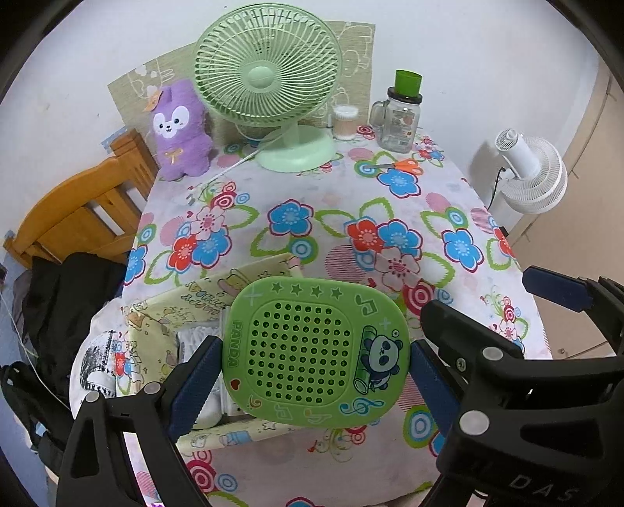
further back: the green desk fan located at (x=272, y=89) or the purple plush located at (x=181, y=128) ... The purple plush
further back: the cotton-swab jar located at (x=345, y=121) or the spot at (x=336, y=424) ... The cotton-swab jar located at (x=345, y=121)
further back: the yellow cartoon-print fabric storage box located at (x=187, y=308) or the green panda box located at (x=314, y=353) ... The yellow cartoon-print fabric storage box
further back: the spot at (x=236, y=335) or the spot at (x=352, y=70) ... The spot at (x=352, y=70)
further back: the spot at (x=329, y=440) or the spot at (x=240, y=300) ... The spot at (x=329, y=440)
